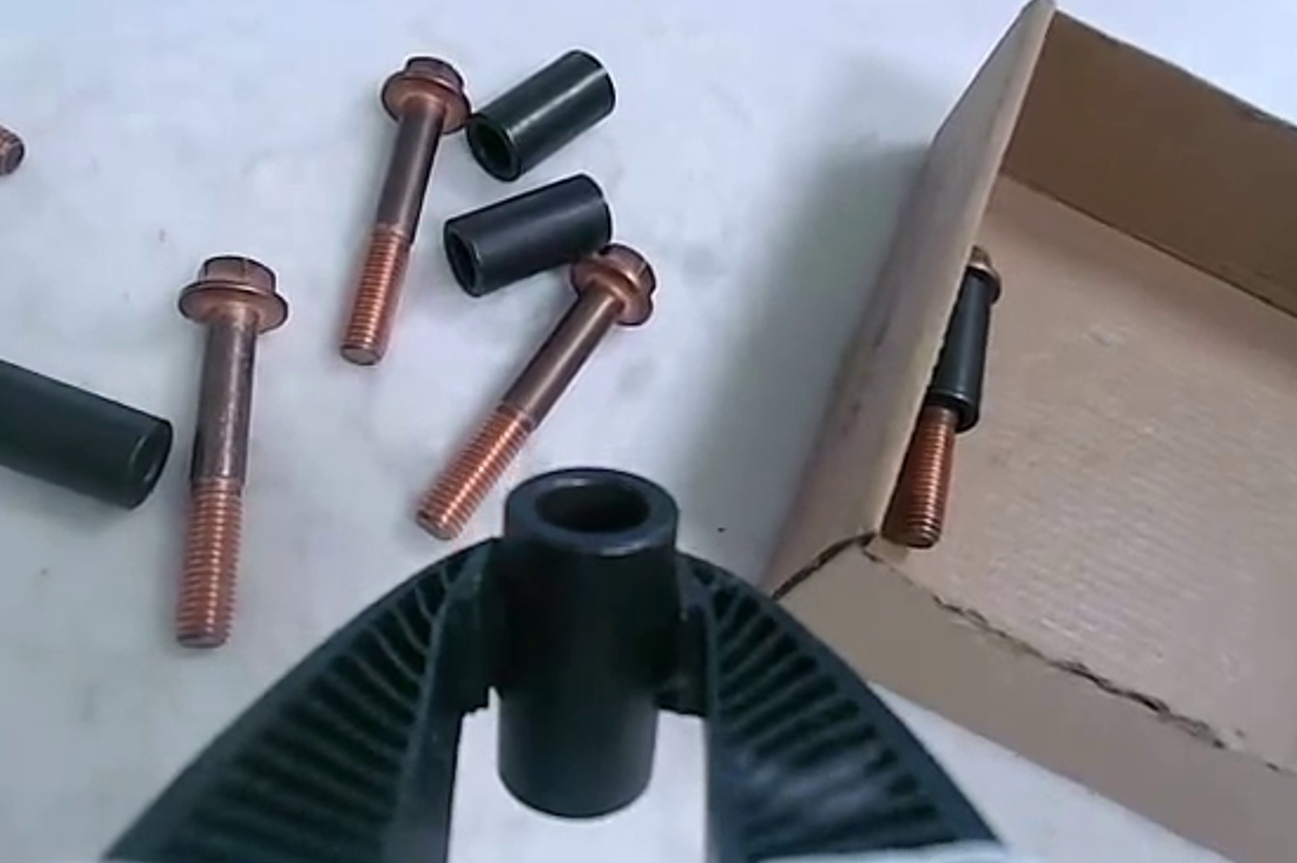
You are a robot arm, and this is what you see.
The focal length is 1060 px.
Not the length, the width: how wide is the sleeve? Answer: 2.1 cm
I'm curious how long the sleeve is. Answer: 4.2 cm
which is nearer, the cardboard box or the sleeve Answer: the sleeve
